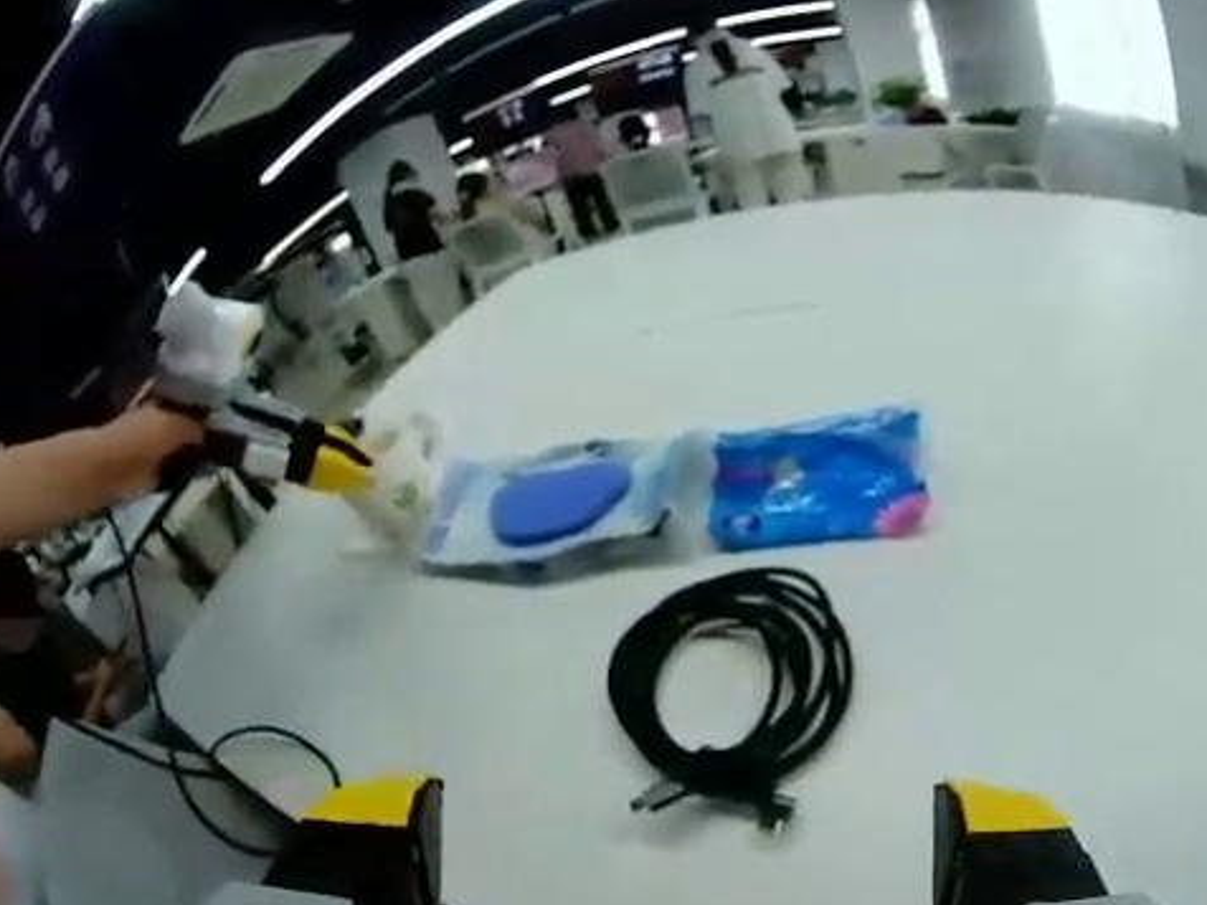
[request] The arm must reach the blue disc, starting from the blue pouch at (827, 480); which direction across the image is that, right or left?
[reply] Left.
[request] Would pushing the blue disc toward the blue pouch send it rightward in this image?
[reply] Yes.
